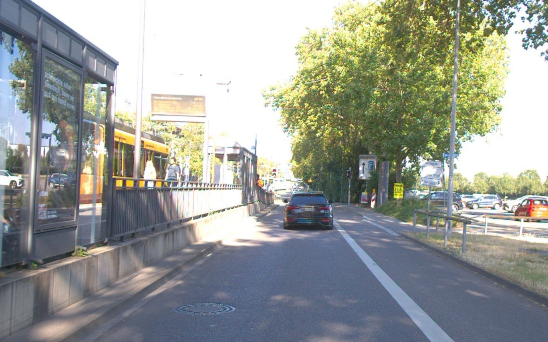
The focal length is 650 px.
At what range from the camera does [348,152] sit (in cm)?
6495

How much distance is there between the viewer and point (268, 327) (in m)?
6.93

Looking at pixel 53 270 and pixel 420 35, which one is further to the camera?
pixel 420 35

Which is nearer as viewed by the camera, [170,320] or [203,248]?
[170,320]

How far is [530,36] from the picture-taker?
20.6 meters

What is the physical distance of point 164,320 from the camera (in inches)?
287

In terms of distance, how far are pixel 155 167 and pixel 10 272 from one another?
20.3 meters

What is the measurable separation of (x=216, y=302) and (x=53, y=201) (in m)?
2.46

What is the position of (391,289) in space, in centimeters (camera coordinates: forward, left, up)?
(967, -178, -172)

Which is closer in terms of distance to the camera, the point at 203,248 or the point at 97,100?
the point at 97,100

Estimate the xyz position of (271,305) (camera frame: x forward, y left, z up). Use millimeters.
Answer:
(8270, 27, -1649)

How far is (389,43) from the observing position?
20.1 m

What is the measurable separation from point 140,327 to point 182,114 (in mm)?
13238

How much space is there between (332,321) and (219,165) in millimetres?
19181

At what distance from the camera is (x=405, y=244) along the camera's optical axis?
17.7 m

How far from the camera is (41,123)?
22.6ft

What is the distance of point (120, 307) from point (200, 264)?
5046 mm

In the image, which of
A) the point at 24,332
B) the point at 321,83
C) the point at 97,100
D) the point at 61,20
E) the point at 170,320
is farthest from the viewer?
the point at 321,83

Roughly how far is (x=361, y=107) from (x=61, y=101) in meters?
31.4

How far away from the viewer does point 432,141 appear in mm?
36358

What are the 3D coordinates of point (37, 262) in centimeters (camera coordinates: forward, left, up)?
(684, 244, -90)

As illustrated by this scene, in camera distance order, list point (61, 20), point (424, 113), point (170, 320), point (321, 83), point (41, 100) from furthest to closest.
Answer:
point (321, 83) → point (424, 113) → point (61, 20) → point (170, 320) → point (41, 100)

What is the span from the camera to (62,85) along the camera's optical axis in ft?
24.6
